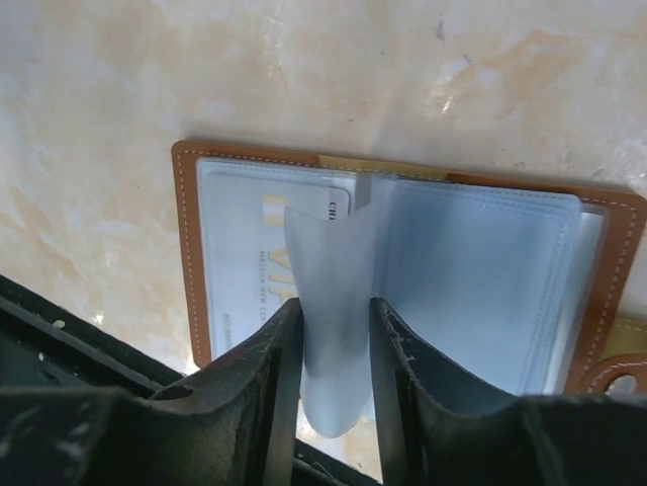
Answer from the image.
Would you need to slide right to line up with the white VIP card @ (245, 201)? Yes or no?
No
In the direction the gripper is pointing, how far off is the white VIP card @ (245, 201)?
0.037 metres from the fingertips.
